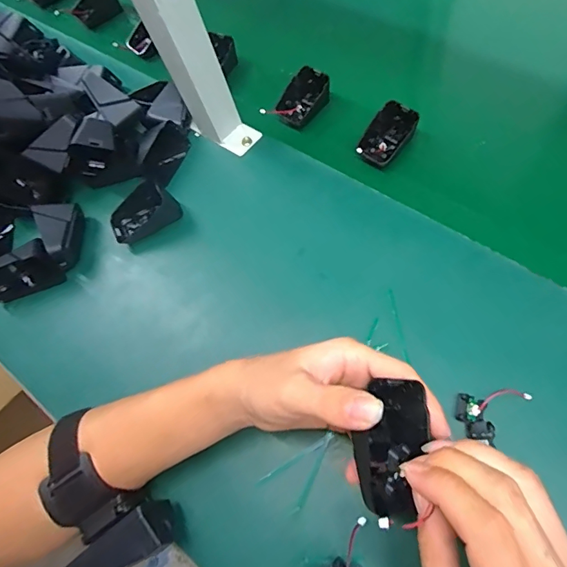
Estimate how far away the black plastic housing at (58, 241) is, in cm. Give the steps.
Endpoints: (66, 203), (66, 271)
Real size ≈ 7.1 cm
Size in pixels = 271 - 203 = 68 px
Focal length ≈ 430 px
Depth = focal length · real size / size in pixels = 430 · 7.1 / 68 = 44.9 cm
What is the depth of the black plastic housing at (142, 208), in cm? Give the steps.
Endpoints: (168, 192), (118, 242)
Real size ≈ 7.7 cm
Size in pixels = √((168 - 118)² + (242 - 192)²) = 71 px
Depth = focal length · real size / size in pixels = 430 · 7.7 / 71 = 46.6 cm
